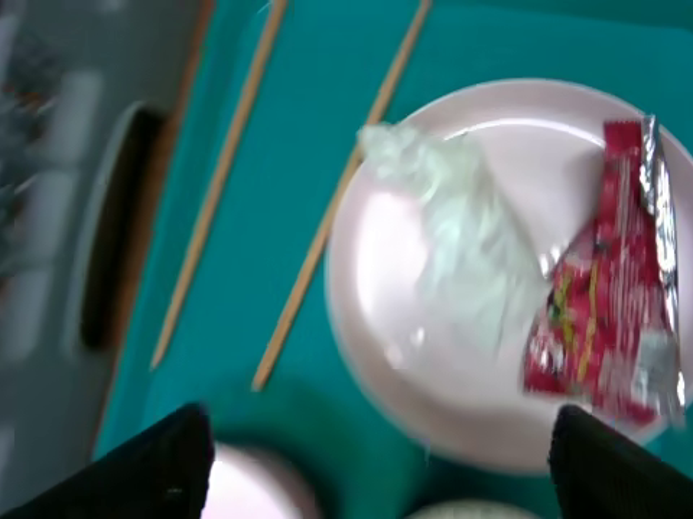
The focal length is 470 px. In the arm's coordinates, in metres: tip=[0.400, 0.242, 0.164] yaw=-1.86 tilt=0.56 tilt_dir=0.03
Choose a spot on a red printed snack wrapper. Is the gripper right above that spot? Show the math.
Red printed snack wrapper: pixel (604, 346)
Spot straight below the gripper: (436, 352)
Offset right in the image: about 0.079 m
Offset up in the image: about 0.007 m
Image right, in the arm's axes = (cos(yaw), sin(yaw)) = (cos(-1.86), sin(-1.86)) = (-0.285, -0.958)
Image up, in the arm's axes = (-sin(yaw), cos(yaw)) = (0.958, -0.285)
Move = offset right * image right + offset up * image up = 0.079 * (-0.285, -0.958) + 0.007 * (0.958, -0.285) = (-0.016, -0.078) m
Goal = tip + move = (0.400, 0.242) + (-0.016, -0.078) = (0.384, 0.164) m
Length of the move = sqrt((-0.016)^2 + (-0.078)^2) = 0.080 m
Lined up (within 0.02 m)? 0.080 >= 0.02, so no
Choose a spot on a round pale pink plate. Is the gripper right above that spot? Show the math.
Round pale pink plate: pixel (443, 389)
Spot straight below the gripper: (436, 352)
Offset right in the image: about 0.003 m
Offset up in the image: about -0.018 m
Image right, in the arm's axes = (cos(yaw), sin(yaw)) = (cos(-1.86), sin(-1.86)) = (-0.285, -0.958)
Image up, in the arm's axes = (-sin(yaw), cos(yaw)) = (0.958, -0.285)
Move = offset right * image right + offset up * image up = 0.003 * (-0.285, -0.958) + (-0.018) * (0.958, -0.285) = (-0.018, 0.002) m
Goal = tip + move = (0.400, 0.242) + (-0.018, 0.002) = (0.382, 0.244) m
Length of the move = sqrt((-0.018)^2 + 0.002^2) = 0.018 m
Lined up (within 0.02 m)? 0.018 < 0.02, so yes
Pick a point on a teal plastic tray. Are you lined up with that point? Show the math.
Teal plastic tray: pixel (680, 55)
Spot straight below the gripper: (436, 352)
Offset right in the image: about 0.127 m
Offset up in the image: about 0.156 m
Image right, in the arm's axes = (cos(yaw), sin(yaw)) = (cos(-1.86), sin(-1.86)) = (-0.285, -0.958)
Image up, in the arm's axes = (-sin(yaw), cos(yaw)) = (0.958, -0.285)
Move = offset right * image right + offset up * image up = 0.127 * (-0.285, -0.958) + 0.156 * (0.958, -0.285) = (0.113, -0.166) m
Goal = tip + move = (0.400, 0.242) + (0.113, -0.166) = (0.513, 0.076) m
Length of the move = sqrt(0.113^2 + (-0.166)^2) = 0.201 m
Lined up (within 0.02 m)? 0.201 >= 0.02, so no
